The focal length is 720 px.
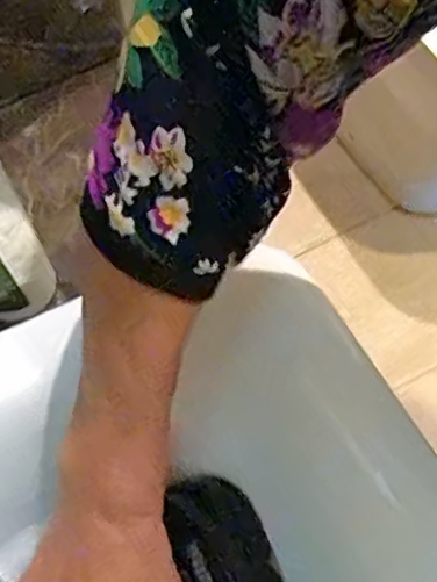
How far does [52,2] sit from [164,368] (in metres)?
0.37

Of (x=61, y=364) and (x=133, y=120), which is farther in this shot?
(x=61, y=364)

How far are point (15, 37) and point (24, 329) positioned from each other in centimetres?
28.1

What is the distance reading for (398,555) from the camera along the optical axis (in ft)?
1.56

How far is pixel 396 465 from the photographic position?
1.615ft

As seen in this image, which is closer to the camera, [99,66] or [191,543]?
[191,543]

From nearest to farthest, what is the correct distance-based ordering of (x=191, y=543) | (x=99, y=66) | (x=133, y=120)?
(x=133, y=120), (x=191, y=543), (x=99, y=66)

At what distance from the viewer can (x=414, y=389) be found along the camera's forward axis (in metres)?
1.20

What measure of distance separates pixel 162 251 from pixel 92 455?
4.23 inches

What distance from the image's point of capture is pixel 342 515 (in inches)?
19.14

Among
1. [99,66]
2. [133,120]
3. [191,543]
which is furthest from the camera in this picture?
[99,66]

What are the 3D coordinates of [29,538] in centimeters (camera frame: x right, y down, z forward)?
(-10.7, 14.0, 39.8)

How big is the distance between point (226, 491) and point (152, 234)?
17.6 cm

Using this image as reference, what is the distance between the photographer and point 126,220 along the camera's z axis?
0.28 m

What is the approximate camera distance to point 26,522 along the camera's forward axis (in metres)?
0.39

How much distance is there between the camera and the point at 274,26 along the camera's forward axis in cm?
23.8

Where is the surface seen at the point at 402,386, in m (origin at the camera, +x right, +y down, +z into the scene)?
(0.302, 0.158, 1.201)

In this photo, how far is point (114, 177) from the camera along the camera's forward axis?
0.900 feet

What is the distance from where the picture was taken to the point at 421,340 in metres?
1.23

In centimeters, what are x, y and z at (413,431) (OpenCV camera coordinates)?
(13.3, 9.7, 49.8)

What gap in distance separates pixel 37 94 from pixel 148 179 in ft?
1.21

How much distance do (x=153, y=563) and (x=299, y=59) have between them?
22.3 cm
